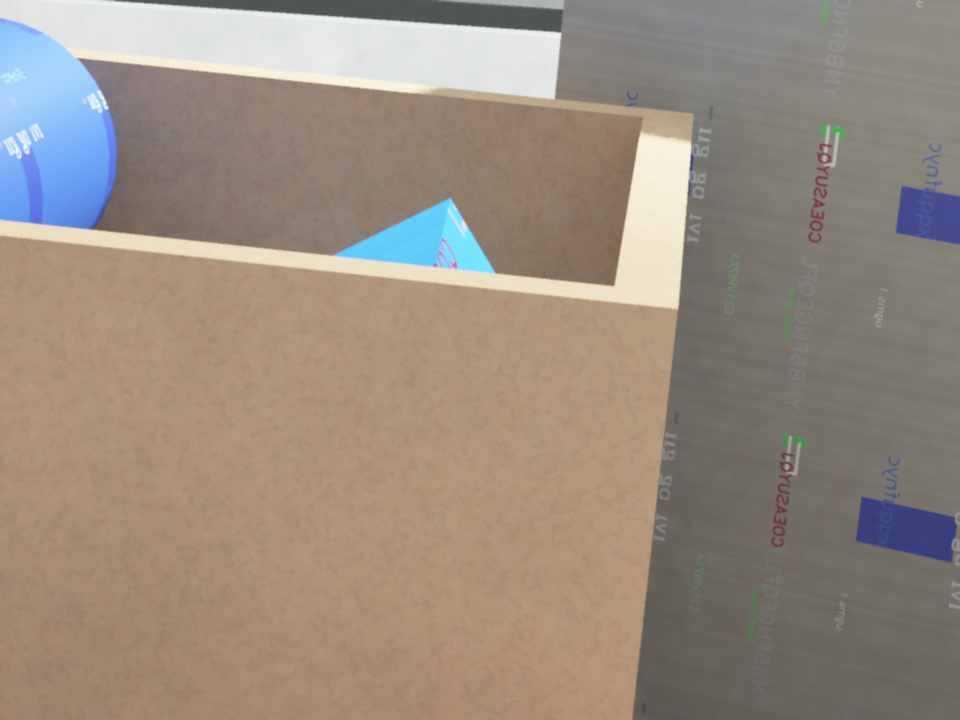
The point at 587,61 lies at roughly 778 millimetres from the camera.
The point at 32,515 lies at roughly 577 millimetres from the camera.
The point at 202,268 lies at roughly 563 millimetres from the camera.
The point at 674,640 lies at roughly 799 millimetres from the camera.
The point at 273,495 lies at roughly 573 millimetres from the camera.
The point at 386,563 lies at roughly 574 millimetres from the camera.
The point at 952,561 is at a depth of 763 millimetres.
